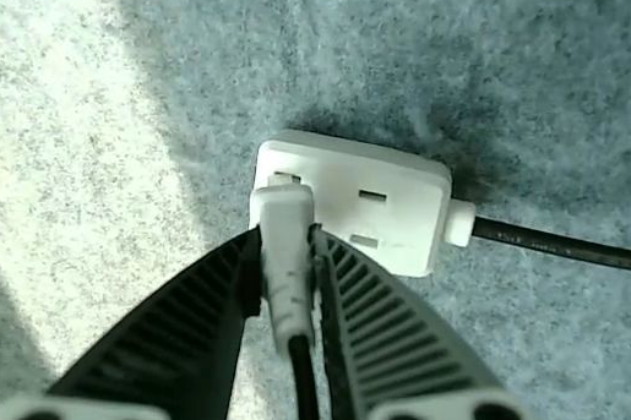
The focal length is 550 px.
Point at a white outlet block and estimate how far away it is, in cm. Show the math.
Position in the image: (385, 218)
Edges: (254, 176), (470, 230)
Span in pixels = sqrt((470 - 254)^2 + (230 - 176)^2) = 223 px
Physical span: about 6.0 cm
Depth = focal length * physical span / span in pixels = 550 * 6.0 / 223 = 14.8 cm
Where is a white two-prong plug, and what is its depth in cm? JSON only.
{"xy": [283, 266], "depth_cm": 11.9}
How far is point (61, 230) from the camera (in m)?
0.17
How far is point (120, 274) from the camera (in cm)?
17.3
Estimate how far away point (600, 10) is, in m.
0.12
